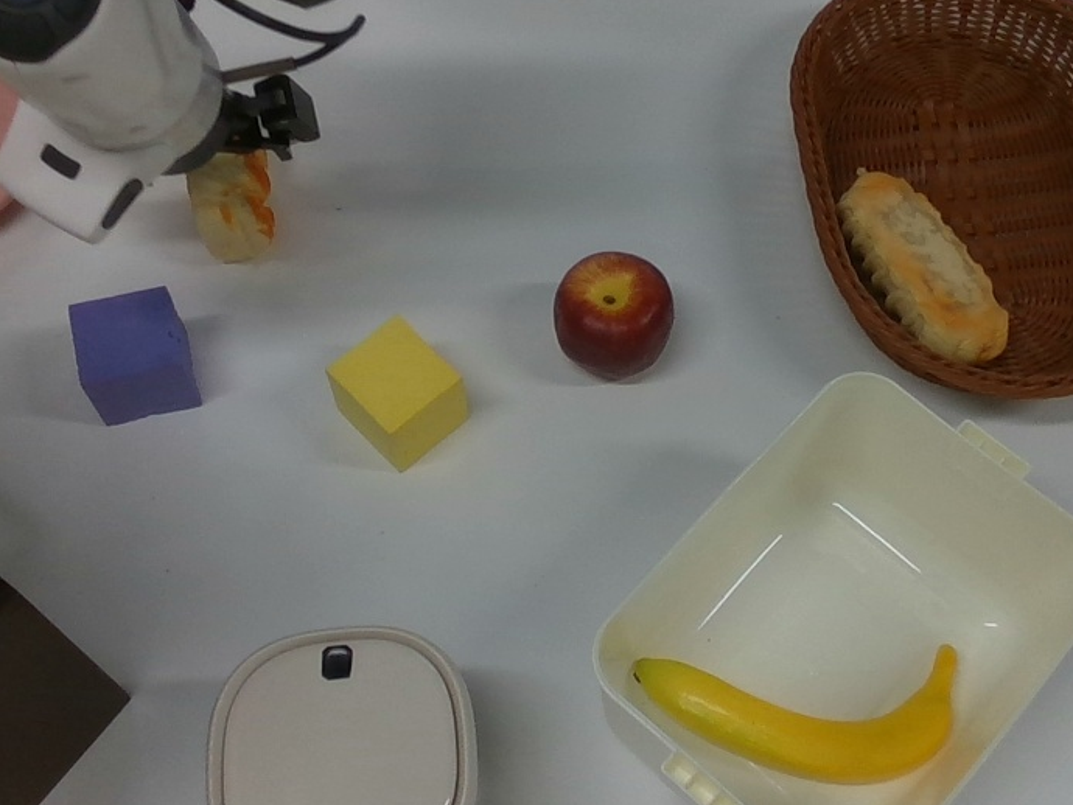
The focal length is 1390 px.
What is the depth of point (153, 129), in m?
0.70
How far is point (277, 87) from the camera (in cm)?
82.1
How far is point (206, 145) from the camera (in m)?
0.78
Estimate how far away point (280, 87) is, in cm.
82.4
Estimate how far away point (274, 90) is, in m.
0.82
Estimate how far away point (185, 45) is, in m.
0.68
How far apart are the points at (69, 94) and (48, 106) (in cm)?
2.6
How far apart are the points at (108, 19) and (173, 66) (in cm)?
7.4
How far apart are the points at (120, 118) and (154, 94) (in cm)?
2.2
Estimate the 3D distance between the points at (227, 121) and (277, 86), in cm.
4.2
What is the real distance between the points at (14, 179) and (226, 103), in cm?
12.7
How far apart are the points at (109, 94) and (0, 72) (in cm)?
4.5
